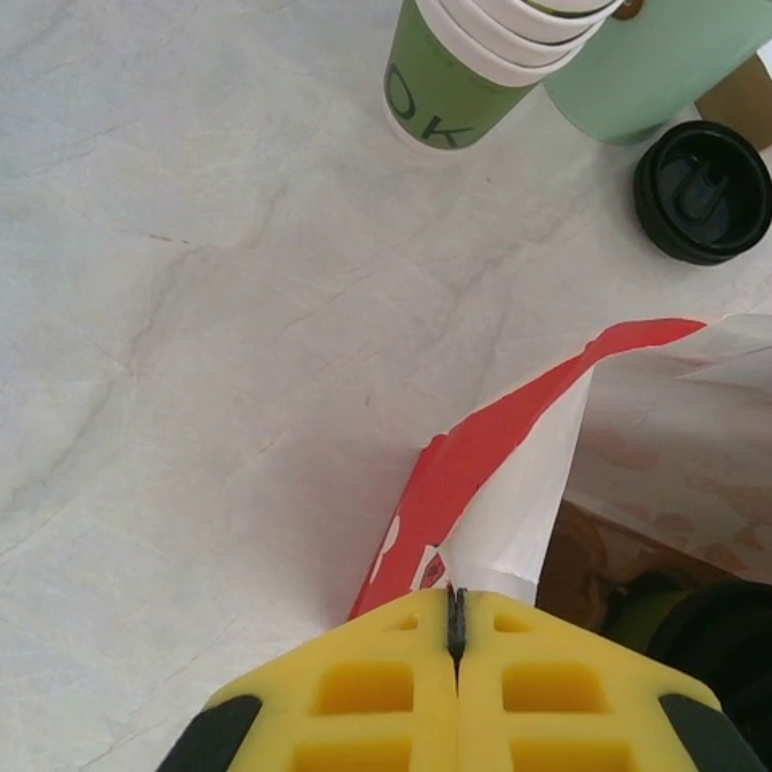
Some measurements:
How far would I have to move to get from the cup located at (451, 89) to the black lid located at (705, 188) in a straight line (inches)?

7.9 inches

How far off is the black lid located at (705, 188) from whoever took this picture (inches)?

16.2 inches

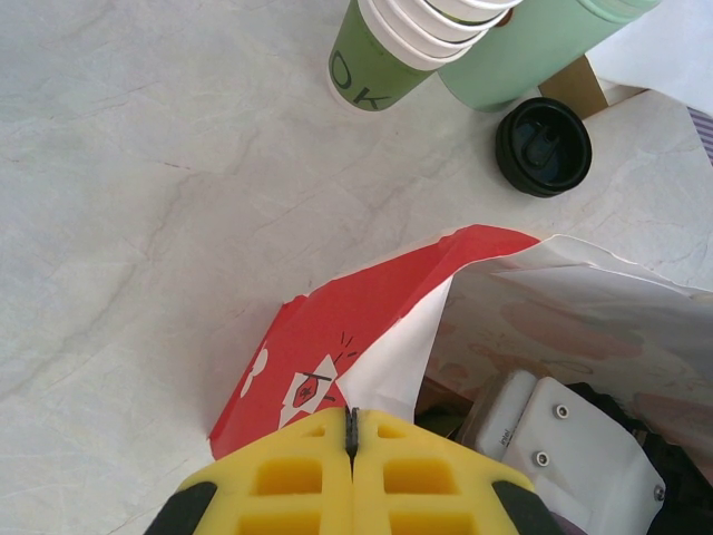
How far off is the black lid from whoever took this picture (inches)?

16.2 inches

